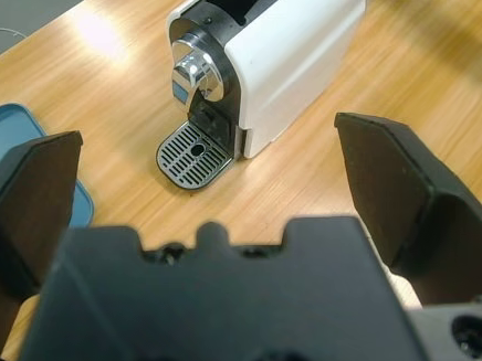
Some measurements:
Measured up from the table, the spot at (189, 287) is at 353 mm.
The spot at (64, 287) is 353 mm above the table.
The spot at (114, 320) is 356 mm above the table.
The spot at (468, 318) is 350 mm above the table.
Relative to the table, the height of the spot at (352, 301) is 355 mm.
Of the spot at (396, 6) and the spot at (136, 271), the spot at (136, 271) is higher.
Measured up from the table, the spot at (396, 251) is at 315 mm.
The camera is 406 mm above the table.
